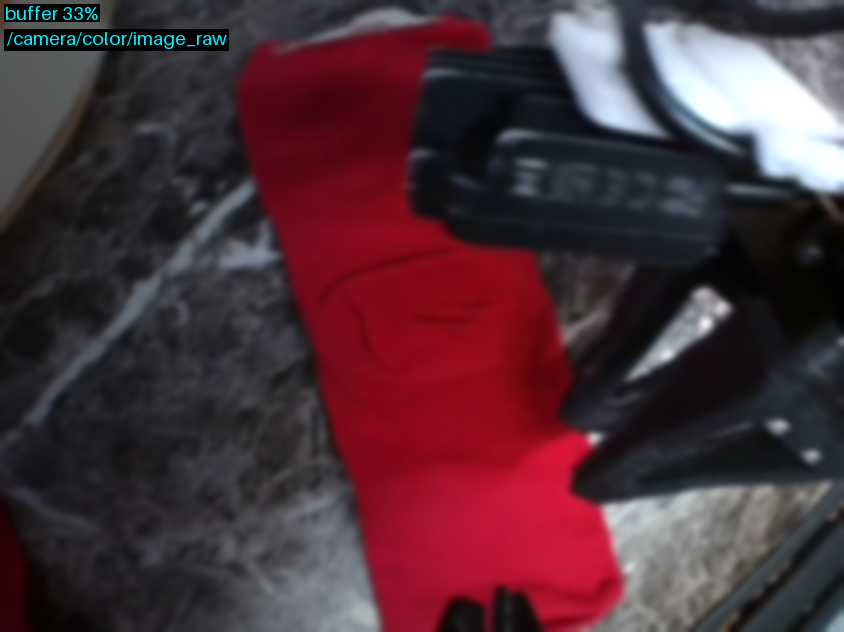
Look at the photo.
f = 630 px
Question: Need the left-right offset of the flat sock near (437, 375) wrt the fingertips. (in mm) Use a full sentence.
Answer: With respect to the gripper tips, the lateral displacement of the flat sock near (437, 375) is 14 millimetres to the left.

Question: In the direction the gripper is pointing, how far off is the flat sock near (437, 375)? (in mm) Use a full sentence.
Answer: In the gripper's forward direction, the gap from the tips to the flat sock near (437, 375) measures 104 millimetres.

